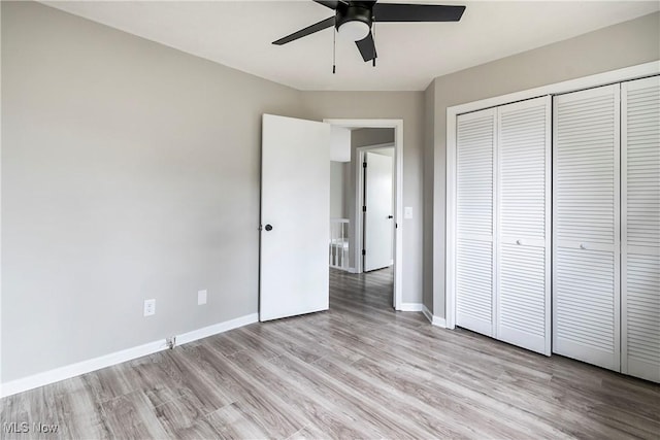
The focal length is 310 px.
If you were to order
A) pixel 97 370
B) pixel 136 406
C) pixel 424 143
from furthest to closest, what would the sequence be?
1. pixel 424 143
2. pixel 97 370
3. pixel 136 406

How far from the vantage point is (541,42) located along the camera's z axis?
90.0 inches

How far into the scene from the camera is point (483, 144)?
2643 mm

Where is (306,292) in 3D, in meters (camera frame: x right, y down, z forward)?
(-0.24, 0.74, 3.21)

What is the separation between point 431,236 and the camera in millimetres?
3092

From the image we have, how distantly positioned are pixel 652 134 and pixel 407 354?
2145 mm

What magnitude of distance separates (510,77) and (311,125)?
5.78 ft

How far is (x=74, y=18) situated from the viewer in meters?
1.99

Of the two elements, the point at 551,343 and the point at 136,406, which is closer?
the point at 136,406

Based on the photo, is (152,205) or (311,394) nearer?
(311,394)

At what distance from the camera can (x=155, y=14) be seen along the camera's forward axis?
202cm

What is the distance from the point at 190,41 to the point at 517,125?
2.59 metres

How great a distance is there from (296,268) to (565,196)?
232 cm

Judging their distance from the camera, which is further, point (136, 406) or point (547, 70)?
point (547, 70)

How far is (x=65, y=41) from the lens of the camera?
1.96 metres

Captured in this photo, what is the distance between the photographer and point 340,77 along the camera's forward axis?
3002 mm

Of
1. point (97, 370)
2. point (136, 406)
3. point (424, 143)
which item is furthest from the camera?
point (424, 143)

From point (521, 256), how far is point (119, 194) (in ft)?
9.89

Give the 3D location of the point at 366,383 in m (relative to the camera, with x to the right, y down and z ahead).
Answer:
(0.23, 1.03, 1.96)

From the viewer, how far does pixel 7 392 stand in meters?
1.80

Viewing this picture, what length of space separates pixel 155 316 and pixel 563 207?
313cm

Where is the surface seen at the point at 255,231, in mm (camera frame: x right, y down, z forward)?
(-714, 108, 2994)

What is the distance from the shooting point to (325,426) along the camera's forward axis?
5.23 feet
